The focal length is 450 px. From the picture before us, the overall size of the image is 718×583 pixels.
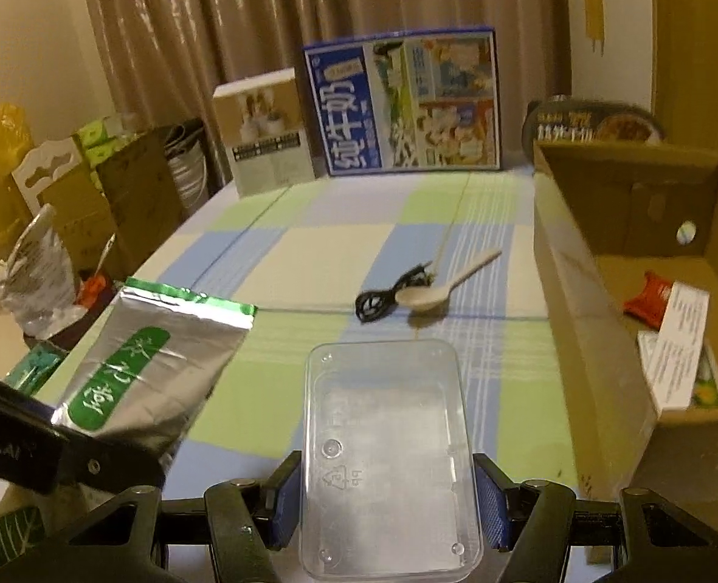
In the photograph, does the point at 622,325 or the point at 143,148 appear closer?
the point at 622,325

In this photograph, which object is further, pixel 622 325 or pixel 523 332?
pixel 523 332

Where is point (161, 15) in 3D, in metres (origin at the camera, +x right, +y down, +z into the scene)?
(-0.785, -1.121, 1.445)

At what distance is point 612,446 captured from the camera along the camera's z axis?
17.4 centimetres

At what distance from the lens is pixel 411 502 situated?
115mm

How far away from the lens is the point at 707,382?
213 mm

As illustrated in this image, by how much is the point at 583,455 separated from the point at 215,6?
1763 mm

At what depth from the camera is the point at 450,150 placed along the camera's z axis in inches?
25.71

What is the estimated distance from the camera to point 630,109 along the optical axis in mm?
501

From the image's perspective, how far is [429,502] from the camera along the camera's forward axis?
0.376 ft

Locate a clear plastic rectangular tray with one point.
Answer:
(388, 449)

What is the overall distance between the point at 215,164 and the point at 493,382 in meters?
1.631

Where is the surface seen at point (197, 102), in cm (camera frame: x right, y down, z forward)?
(-62.9, -75.4, 160.3)

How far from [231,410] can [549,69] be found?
143.4 cm

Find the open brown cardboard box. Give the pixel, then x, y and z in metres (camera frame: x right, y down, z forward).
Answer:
(591, 359), at (0.122, 0.033, 0.216)

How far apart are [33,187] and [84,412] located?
1471 mm

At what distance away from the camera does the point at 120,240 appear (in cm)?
116.0

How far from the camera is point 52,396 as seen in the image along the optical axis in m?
0.408

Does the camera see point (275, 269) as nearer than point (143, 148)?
Yes
